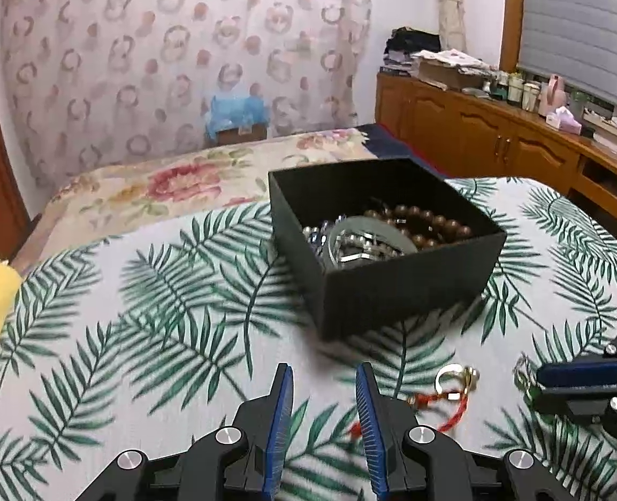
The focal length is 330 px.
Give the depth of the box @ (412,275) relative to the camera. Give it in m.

0.174

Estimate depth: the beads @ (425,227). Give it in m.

0.249

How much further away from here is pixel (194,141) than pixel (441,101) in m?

0.324

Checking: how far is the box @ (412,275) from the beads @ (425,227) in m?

0.089

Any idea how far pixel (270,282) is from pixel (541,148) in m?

1.391

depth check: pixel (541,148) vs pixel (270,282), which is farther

pixel (541,148)

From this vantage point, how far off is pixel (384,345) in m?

0.187

